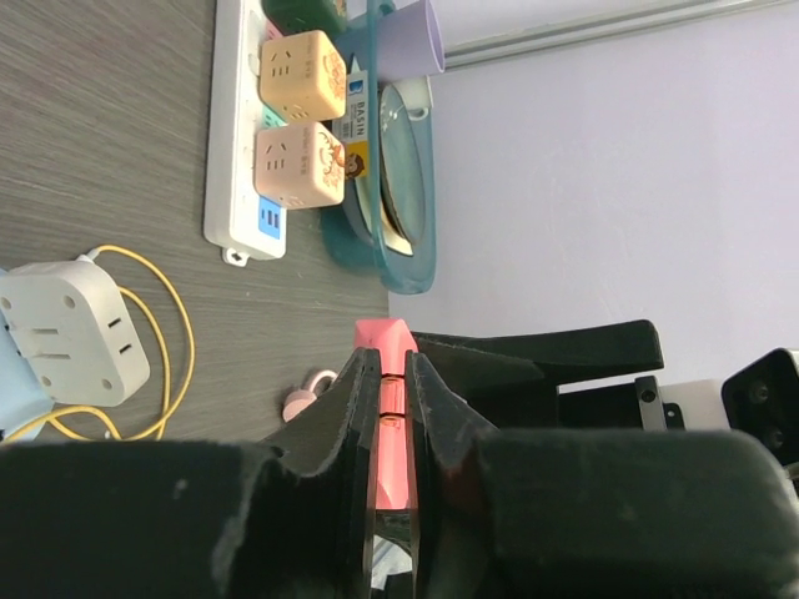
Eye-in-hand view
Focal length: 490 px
After exchanging the two side halves of this picture, would the right half contain the white plug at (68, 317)?
yes
If this photo were printed and then turned round through a half circle, which side would the pale blue round socket hub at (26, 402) be on, left or right?
right
